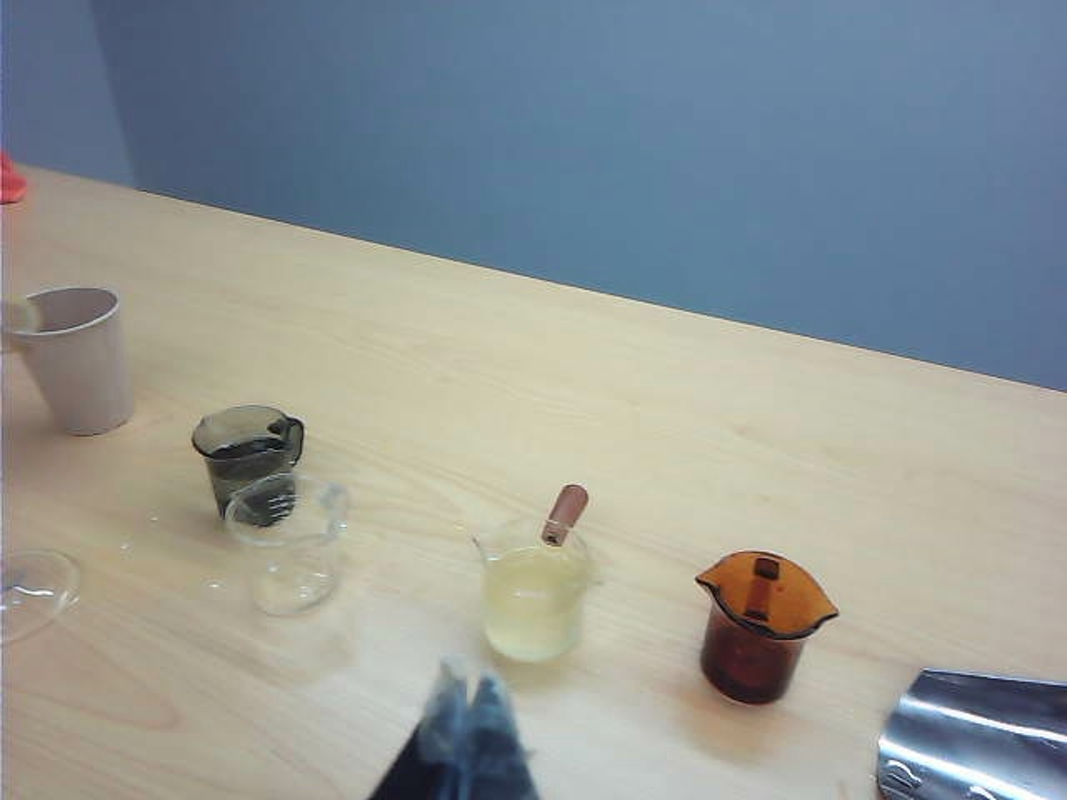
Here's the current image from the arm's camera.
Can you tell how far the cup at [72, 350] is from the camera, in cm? About 52.7 cm.
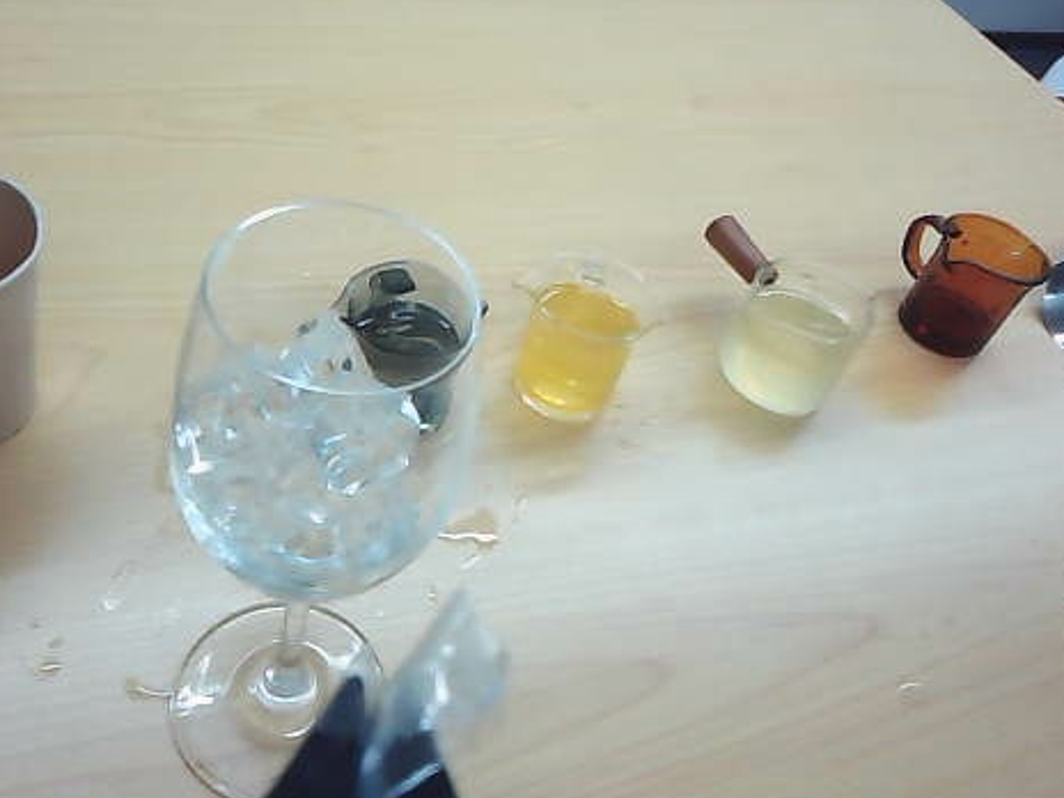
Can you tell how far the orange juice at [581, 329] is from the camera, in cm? About 47.7 cm.
